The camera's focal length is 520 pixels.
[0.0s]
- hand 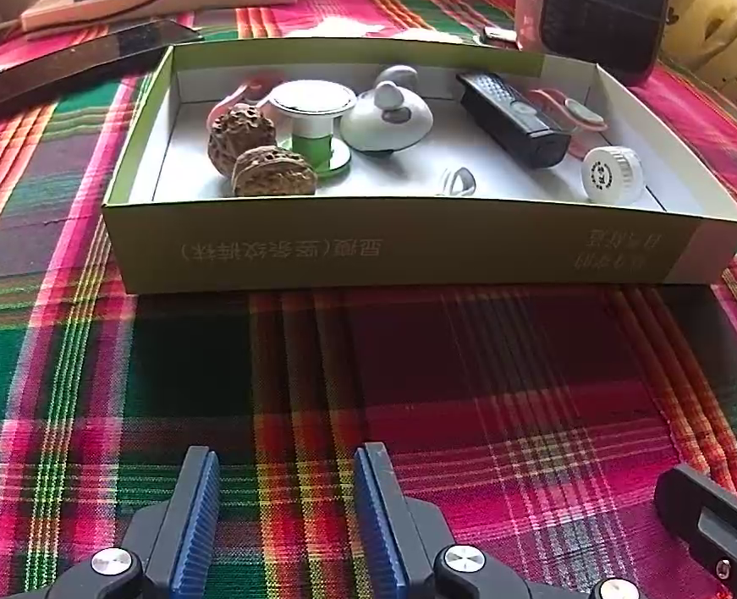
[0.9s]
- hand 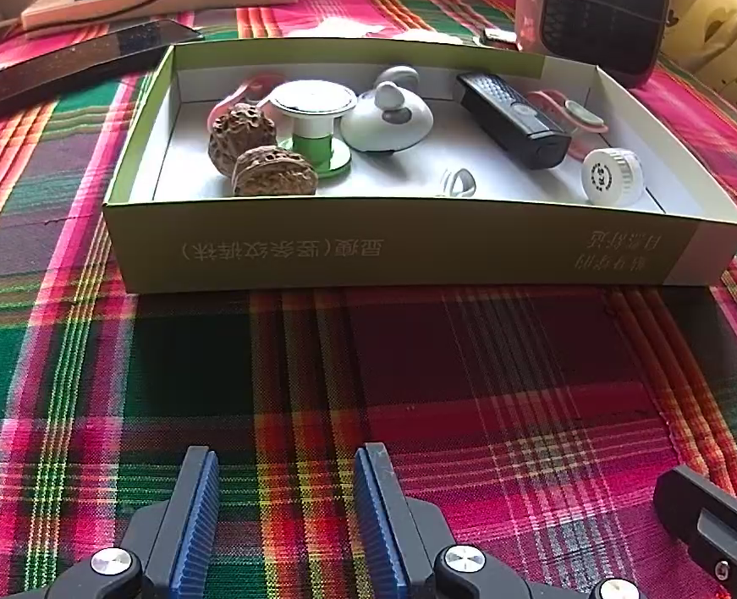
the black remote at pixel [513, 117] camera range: 8.8 inches
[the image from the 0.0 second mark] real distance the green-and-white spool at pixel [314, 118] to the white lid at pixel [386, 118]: 1.6 inches
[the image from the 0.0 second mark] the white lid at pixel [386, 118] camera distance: 8.4 inches
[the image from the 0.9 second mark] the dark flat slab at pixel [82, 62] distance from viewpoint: 10.6 inches
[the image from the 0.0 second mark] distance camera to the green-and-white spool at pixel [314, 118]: 7.3 inches
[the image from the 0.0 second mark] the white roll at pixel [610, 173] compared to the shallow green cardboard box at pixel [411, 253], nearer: The shallow green cardboard box
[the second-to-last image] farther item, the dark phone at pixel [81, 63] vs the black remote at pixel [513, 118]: The dark phone
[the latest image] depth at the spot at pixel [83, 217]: 7.2 inches
